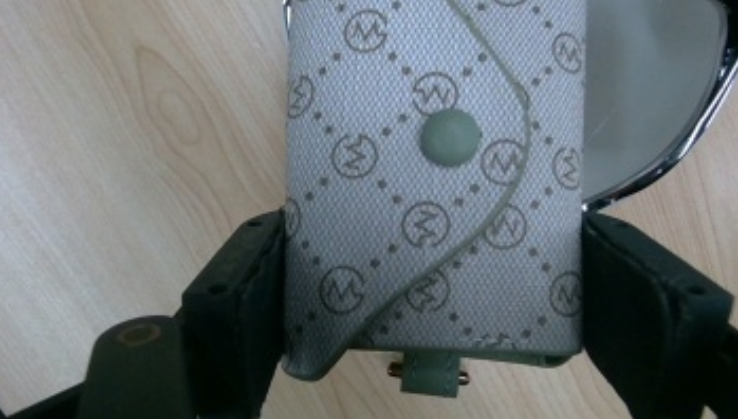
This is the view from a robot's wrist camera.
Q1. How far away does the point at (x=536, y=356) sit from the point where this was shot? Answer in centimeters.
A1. The depth is 8.6 cm.

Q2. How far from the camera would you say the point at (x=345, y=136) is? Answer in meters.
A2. Approximately 0.085 m.

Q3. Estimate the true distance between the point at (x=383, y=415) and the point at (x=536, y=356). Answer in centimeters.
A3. Somewhere around 16.3 cm.

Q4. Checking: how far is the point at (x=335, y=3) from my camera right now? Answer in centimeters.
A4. Depth: 8.6 cm.

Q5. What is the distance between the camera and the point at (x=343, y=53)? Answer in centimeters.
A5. Roughly 8.5 cm from the viewpoint.

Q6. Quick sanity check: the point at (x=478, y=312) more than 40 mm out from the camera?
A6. yes

